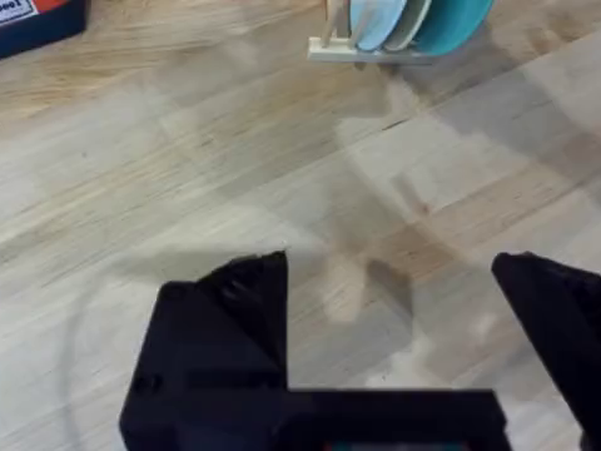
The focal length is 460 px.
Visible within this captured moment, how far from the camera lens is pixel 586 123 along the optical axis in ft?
1.558

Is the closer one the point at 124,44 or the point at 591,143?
the point at 124,44

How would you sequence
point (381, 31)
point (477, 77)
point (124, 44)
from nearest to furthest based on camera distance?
1. point (381, 31)
2. point (124, 44)
3. point (477, 77)

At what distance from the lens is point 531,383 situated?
1.367 ft

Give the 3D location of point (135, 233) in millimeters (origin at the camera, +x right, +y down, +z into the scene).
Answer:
(-138, 7, 378)

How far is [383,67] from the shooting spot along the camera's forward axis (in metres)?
0.445

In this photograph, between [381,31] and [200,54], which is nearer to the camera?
[381,31]

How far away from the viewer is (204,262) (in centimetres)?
38.4

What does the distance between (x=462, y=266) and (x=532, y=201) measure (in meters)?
0.100

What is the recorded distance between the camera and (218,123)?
0.407 metres

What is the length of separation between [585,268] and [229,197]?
34.6 centimetres

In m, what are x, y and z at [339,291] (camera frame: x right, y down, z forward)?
(0.034, 0.058, 0.400)

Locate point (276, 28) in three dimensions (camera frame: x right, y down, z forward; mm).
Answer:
(-23, -186, 433)

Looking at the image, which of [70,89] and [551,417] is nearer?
[70,89]

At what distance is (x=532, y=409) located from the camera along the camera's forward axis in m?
0.413

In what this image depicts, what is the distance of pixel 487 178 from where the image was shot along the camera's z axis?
0.444m

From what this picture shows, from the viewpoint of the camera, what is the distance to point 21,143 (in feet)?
1.230

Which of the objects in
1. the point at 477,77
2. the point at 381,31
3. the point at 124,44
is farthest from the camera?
the point at 477,77

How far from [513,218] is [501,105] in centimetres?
11.4

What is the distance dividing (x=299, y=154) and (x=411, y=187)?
0.357 ft

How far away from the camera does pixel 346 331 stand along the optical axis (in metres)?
0.395

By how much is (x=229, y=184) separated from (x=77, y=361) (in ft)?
0.618

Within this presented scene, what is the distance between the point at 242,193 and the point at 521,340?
0.942 ft
